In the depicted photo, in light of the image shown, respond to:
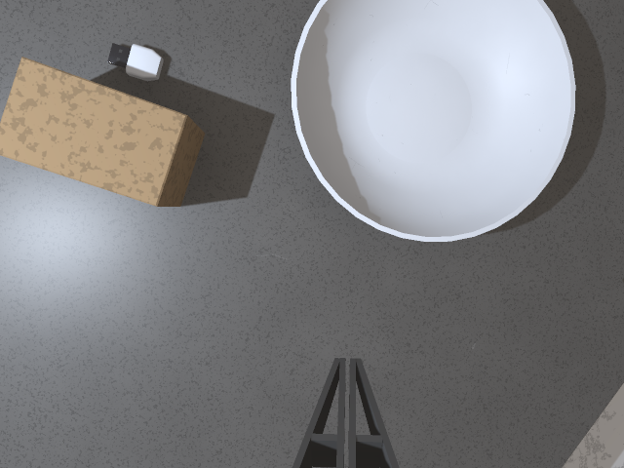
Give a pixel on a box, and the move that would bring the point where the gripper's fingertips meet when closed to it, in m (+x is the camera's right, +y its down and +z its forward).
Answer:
[97, 136], offset (-0.116, -0.086, 0.117)

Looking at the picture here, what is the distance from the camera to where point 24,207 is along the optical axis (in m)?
0.316

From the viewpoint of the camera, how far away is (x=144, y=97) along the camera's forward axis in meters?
0.318

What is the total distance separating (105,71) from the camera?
12.41 inches

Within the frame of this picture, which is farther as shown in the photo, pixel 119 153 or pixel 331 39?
pixel 331 39

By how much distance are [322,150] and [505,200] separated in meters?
0.119

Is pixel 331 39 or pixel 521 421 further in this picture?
pixel 521 421

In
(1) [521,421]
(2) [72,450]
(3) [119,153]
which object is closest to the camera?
(3) [119,153]

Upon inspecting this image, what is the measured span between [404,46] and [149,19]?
162 millimetres

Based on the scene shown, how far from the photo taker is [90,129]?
0.254 metres

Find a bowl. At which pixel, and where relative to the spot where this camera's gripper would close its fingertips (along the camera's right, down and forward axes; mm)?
(433,110), offset (71, -119, 190)

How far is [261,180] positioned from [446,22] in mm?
158

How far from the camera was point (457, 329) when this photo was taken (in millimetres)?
341

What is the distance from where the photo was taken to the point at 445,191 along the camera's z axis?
1.061ft

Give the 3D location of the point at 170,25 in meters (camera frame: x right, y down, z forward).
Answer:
(-0.088, -0.130, 0.316)

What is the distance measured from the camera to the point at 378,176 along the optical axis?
322mm

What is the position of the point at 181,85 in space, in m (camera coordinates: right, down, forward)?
(-0.082, -0.094, 0.319)

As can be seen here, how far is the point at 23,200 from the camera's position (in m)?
0.316

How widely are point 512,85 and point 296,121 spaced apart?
0.149m

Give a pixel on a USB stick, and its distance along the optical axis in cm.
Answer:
[136, 61], 30.6 cm
